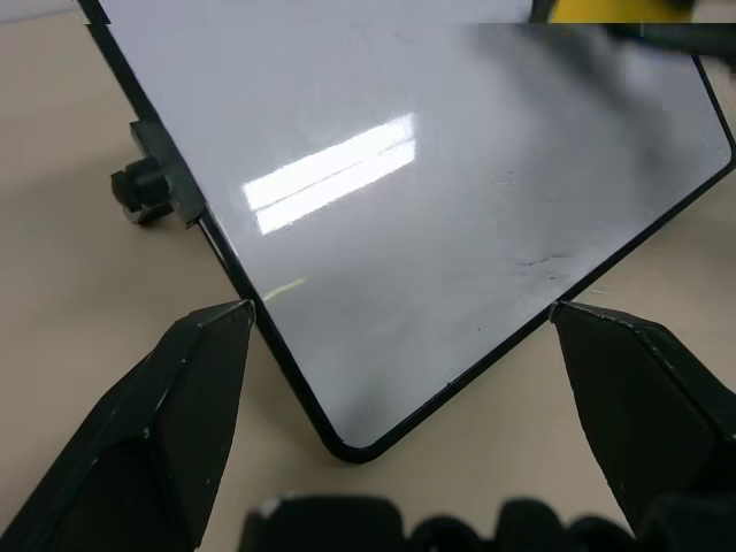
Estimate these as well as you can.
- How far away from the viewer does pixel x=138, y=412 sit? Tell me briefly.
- From the lens, pixel x=138, y=412 is about 61 mm away.
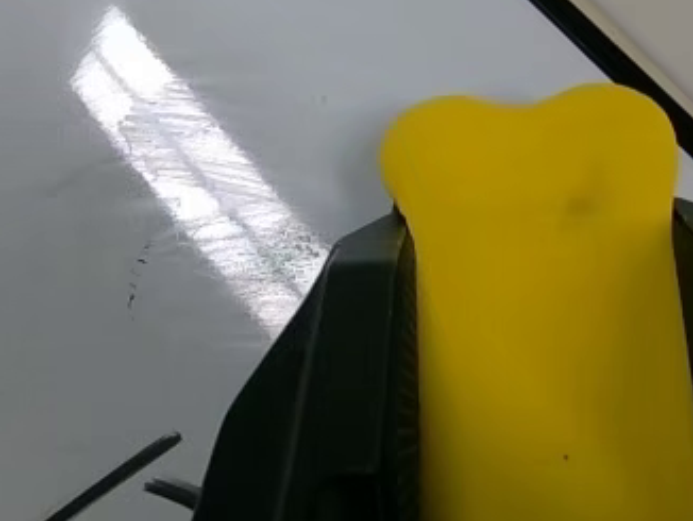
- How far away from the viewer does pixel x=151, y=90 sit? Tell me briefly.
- From the lens, pixel x=151, y=90 is about 118 mm away.
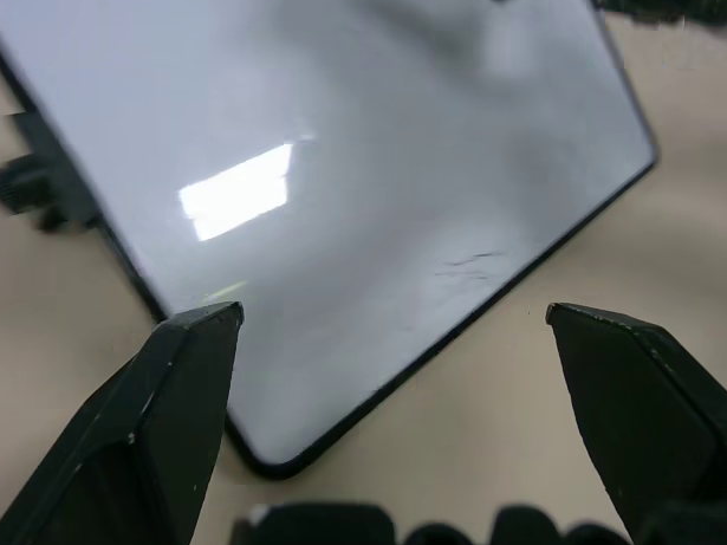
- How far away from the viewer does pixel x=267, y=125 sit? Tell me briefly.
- From the lens, pixel x=267, y=125 is about 164 mm away.
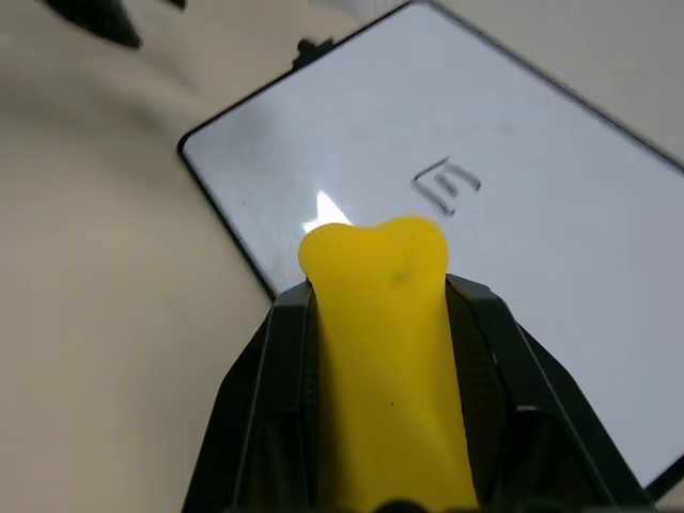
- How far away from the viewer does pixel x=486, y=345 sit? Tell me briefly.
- From the lens, pixel x=486, y=345 is about 68 mm away.
